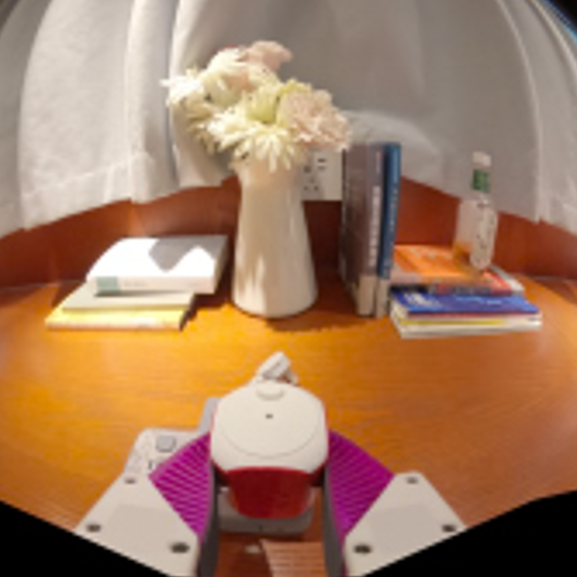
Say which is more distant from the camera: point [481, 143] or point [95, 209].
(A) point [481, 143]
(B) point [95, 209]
(B) point [95, 209]
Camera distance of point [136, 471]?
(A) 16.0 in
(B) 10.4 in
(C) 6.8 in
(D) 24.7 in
(C) 6.8 in
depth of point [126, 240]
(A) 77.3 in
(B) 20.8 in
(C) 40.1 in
(B) 20.8 in
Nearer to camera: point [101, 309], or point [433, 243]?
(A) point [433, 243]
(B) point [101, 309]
(B) point [101, 309]
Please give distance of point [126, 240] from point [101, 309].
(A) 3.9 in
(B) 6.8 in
(B) 6.8 in
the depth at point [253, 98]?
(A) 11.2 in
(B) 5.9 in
(A) 11.2 in
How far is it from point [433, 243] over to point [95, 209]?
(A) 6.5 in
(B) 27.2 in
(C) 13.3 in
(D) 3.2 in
(B) 27.2 in
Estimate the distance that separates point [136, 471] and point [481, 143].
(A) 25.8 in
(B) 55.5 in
(A) 25.8 in
